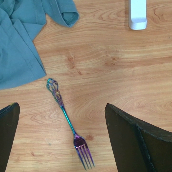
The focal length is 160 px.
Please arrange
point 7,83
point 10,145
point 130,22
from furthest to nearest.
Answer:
point 130,22 → point 7,83 → point 10,145

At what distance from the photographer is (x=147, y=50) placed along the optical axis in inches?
13.82

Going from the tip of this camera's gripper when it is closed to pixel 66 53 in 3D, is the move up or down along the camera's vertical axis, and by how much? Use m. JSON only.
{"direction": "up", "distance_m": 0.093}

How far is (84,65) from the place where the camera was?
13.41 inches

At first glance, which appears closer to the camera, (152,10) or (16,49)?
(16,49)

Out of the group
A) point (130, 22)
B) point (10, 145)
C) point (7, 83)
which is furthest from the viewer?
point (130, 22)

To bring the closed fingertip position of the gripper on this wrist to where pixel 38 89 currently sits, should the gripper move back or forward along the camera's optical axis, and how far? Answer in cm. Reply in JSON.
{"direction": "forward", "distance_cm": 18.5}

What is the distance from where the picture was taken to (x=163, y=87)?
0.353 m

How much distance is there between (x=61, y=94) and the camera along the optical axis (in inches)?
13.23

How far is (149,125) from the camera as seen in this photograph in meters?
0.099

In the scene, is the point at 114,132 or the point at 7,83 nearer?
the point at 114,132

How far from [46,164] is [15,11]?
1.124ft

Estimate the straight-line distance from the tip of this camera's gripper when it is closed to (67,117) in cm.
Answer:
19.2

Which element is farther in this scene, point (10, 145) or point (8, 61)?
point (8, 61)

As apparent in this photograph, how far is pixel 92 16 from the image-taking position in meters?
0.343

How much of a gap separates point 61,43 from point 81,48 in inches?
1.74

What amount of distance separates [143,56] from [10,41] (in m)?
0.284

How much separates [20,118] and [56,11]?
0.242 meters

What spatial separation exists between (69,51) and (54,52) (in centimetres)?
3.4

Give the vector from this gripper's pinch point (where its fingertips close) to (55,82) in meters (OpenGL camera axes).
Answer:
(-0.044, 0.029, -0.188)

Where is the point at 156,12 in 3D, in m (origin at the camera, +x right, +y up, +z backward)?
(0.147, 0.156, -0.353)

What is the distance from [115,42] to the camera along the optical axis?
13.63 inches

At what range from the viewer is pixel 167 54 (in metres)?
0.354

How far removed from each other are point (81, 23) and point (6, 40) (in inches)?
6.51

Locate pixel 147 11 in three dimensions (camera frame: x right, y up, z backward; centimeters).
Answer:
(12.8, 15.9, -35.2)

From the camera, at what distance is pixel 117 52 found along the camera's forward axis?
1.135 feet

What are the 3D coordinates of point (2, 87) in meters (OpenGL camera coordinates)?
(-0.179, -0.004, -0.310)
